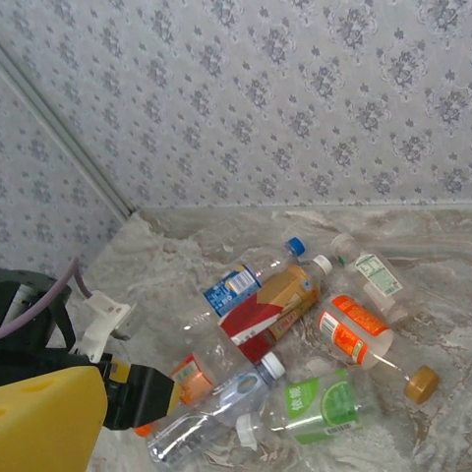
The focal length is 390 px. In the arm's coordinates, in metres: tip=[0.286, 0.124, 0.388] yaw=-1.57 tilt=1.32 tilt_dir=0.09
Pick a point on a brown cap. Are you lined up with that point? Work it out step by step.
Brown cap: at (422, 383)
Spot straight below the gripper: below the picture
Gap right in the picture ≈ 0.039 m
Gap up in the picture ≈ 0.158 m
Picture right, in the arm's axes = (cos(yaw), sin(yaw)) = (cos(-1.57), sin(-1.57)) = (0.001, -1.000)
Picture up, in the arm's axes = (-sin(yaw), cos(yaw)) = (1.000, 0.001)
Move = gap right × picture right + gap up × picture up = 0.039 × (0.001, -1.000) + 0.158 × (1.000, 0.001) = (0.158, -0.039) m
New position = tip + move = (0.286, 0.124) + (0.158, -0.039) = (0.444, 0.085) m
Length of the move = √(0.158² + (-0.039)²) = 0.163 m
Lined up (within 0.02 m)? 0.163 ≥ 0.02, so no
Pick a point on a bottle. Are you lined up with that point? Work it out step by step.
Bottle: at (348, 324)
Spot straight below the gripper: below the picture
Gap right in the picture ≈ -0.026 m
Gap up in the picture ≈ 0.235 m
Picture right, in the arm's axes = (cos(yaw), sin(yaw)) = (cos(-1.57), sin(-1.57)) = (0.001, -1.000)
Picture up, in the arm's axes = (-sin(yaw), cos(yaw)) = (1.000, 0.001)
Move = gap right × picture right + gap up × picture up = -0.026 × (0.001, -1.000) + 0.235 × (1.000, 0.001) = (0.235, 0.026) m
New position = tip + move = (0.286, 0.124) + (0.235, 0.026) = (0.521, 0.150) m
Length of the move = √(0.235² + 0.026²) = 0.236 m
Lined up (within 0.02 m)? 0.236 ≥ 0.02, so no
